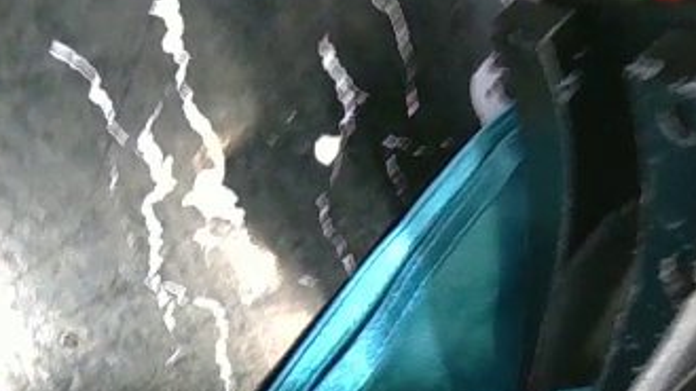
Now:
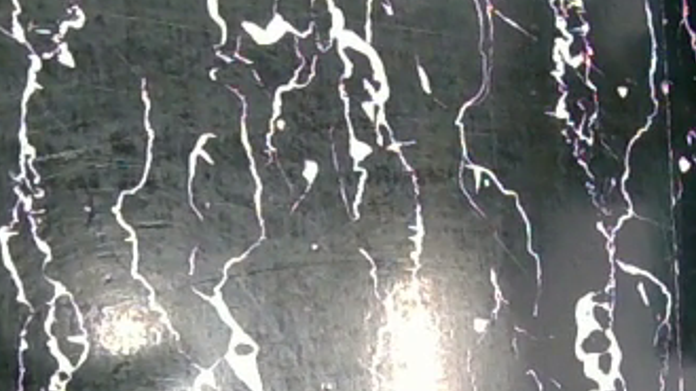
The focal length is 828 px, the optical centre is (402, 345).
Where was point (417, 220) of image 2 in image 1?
out of view
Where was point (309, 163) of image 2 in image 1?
out of view
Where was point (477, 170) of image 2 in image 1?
out of view
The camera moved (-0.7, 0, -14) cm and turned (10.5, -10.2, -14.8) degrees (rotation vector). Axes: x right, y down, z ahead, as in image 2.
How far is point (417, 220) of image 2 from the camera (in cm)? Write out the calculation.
Same point in image 1: out of view, so can't triangulate
Depth ≈ 30.9 cm
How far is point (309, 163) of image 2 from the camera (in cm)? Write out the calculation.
Same point in image 1: out of view, so can't triangulate
Depth ≈ 28.5 cm
